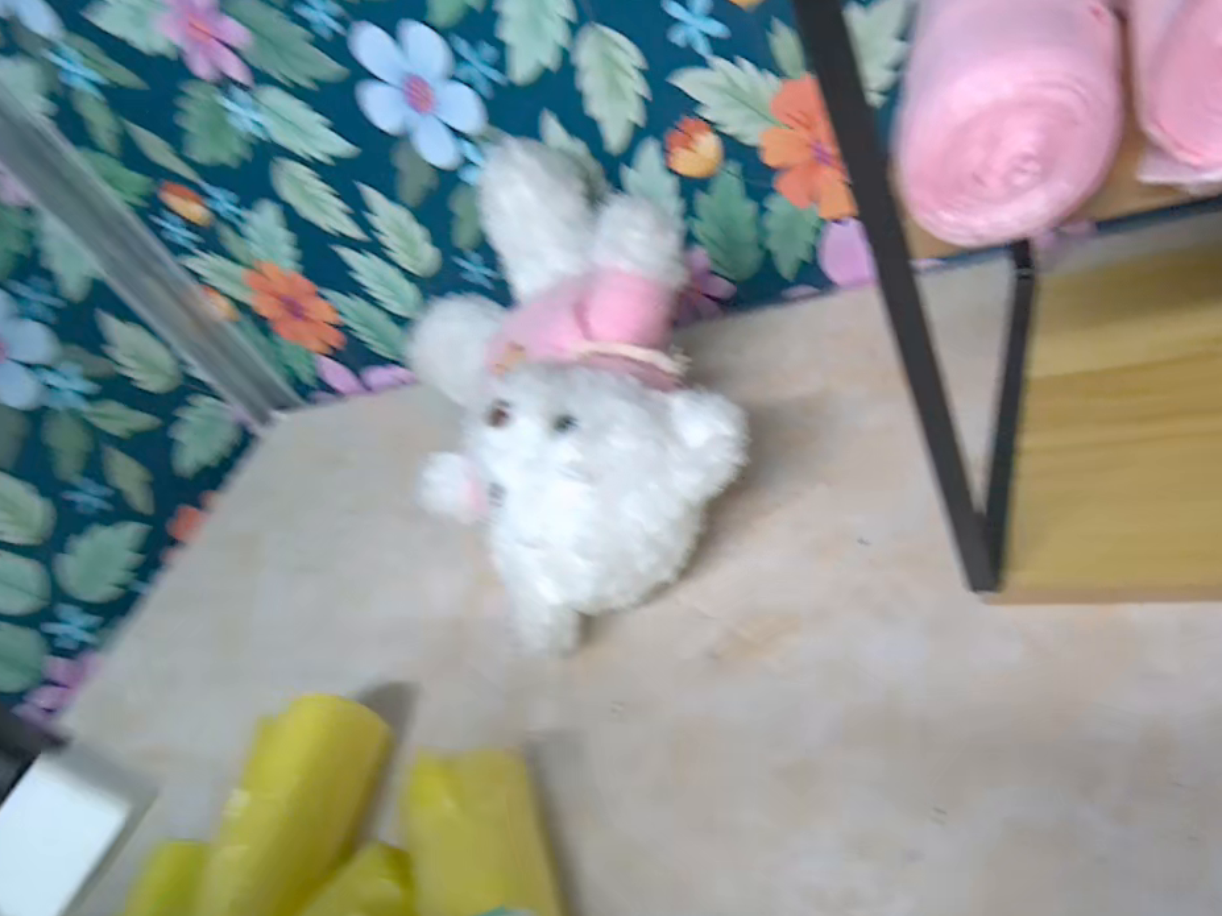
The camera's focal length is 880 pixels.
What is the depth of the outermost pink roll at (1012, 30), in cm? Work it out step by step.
Actual span ≈ 4.6 cm
Edge pixels: (915, 30), (1117, 30)
Span in pixels = 1117 - 915 = 202 px
Depth = focal length · actual span / span in pixels = 880 · 4.6 / 202 = 20.0 cm
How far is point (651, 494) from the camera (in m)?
0.410
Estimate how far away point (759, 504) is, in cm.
47.2
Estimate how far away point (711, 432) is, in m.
0.416
